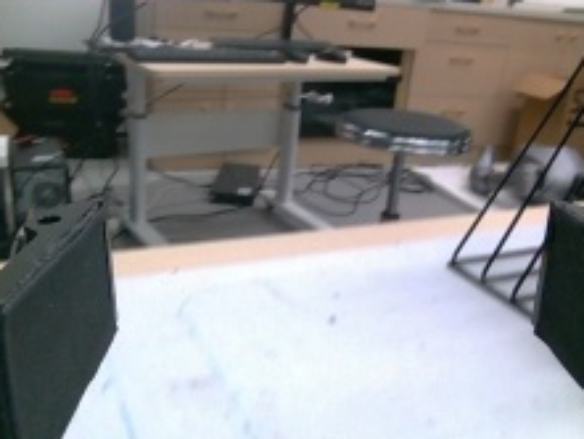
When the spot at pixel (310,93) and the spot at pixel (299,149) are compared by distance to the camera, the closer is the spot at pixel (310,93).
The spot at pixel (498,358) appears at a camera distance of 1 ft.
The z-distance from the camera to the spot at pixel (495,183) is 8 ft.
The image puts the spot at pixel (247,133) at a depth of 7 ft.
